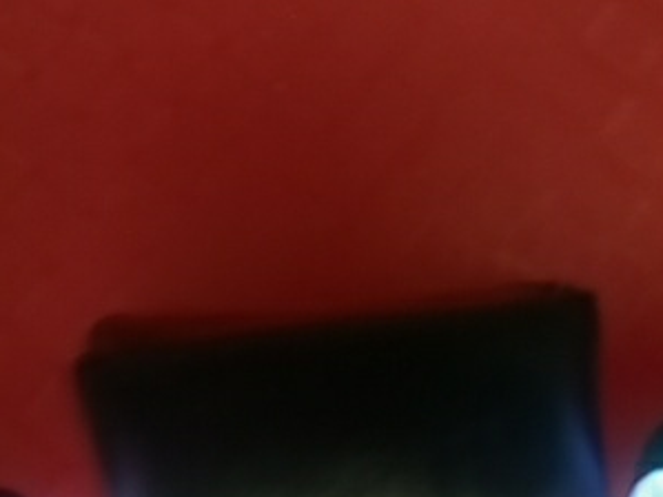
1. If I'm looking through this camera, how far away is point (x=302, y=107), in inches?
3.6 in
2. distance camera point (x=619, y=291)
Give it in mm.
88 mm
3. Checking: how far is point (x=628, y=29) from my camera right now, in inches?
3.5 in
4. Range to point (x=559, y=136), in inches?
3.5 in
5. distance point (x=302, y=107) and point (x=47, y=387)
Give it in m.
0.047 m
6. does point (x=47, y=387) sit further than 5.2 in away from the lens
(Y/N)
N
